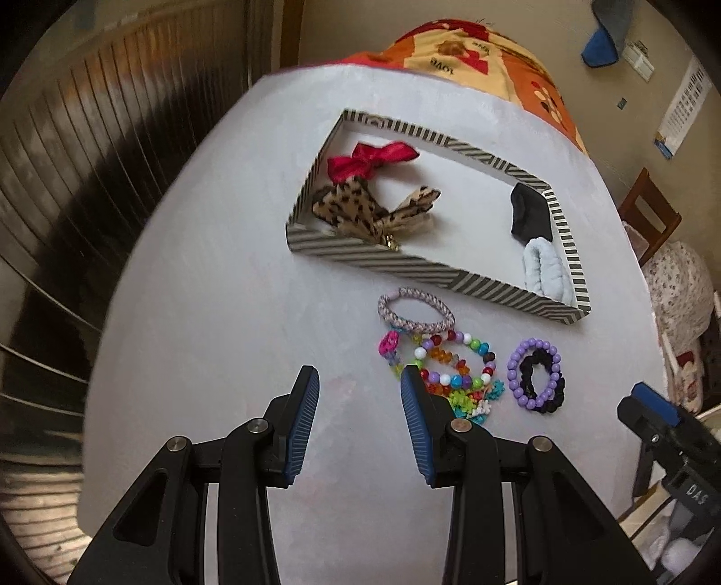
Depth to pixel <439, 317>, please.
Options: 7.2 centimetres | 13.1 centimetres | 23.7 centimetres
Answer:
23.7 centimetres
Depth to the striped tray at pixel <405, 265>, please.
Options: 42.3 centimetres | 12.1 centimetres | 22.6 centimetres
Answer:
22.6 centimetres
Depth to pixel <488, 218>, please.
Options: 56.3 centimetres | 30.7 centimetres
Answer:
30.7 centimetres
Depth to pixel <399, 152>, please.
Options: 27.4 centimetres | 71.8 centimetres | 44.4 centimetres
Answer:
27.4 centimetres
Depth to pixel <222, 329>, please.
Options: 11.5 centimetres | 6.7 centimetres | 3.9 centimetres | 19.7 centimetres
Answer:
19.7 centimetres
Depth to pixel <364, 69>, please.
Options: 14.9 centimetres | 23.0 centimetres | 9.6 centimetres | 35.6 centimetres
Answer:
35.6 centimetres
